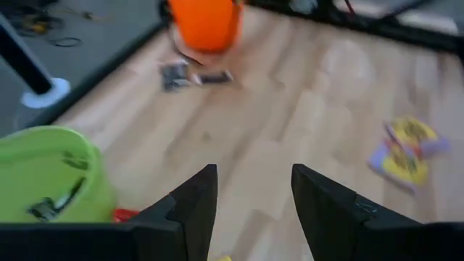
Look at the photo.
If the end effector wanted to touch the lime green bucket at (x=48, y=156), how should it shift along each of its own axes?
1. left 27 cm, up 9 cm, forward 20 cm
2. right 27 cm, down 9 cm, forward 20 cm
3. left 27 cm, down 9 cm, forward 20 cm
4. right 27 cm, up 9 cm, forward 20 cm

3

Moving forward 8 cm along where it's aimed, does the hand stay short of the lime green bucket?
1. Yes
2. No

1

